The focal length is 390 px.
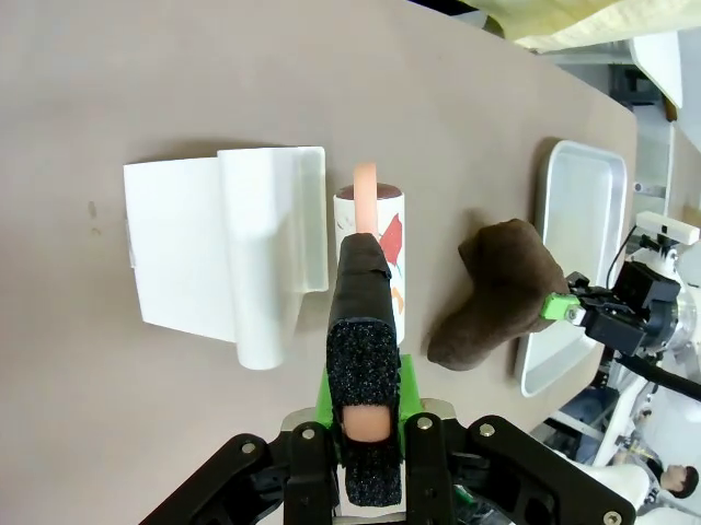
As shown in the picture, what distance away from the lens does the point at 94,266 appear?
21.2cm

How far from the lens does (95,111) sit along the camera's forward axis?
186 mm

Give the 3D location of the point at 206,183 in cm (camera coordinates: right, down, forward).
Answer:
(-7.7, -5.0, 18.5)

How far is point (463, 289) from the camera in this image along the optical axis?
41.7 centimetres

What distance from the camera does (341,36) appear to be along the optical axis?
0.261 meters

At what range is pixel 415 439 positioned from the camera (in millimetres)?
100

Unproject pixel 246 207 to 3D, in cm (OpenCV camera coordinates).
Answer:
(-4.9, -3.4, 16.9)

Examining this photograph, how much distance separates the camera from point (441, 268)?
0.389m

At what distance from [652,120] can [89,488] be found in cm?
379.3

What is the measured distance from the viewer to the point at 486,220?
410mm

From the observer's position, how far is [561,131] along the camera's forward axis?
1.522 ft

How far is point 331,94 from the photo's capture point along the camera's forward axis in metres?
0.272

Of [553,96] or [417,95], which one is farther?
[553,96]

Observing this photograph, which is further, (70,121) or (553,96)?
(553,96)

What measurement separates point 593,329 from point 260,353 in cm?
30.3

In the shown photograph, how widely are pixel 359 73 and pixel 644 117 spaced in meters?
3.499

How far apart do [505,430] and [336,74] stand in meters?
0.267

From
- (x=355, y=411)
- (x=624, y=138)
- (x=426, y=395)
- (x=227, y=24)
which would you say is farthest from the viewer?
(x=624, y=138)

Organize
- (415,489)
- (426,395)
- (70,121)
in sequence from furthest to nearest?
(426,395) → (70,121) → (415,489)

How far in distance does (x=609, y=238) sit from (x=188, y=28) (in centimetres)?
73.0

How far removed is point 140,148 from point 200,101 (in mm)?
49

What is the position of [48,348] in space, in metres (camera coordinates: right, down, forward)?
(-0.205, 0.043, 0.202)

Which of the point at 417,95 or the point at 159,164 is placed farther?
the point at 417,95
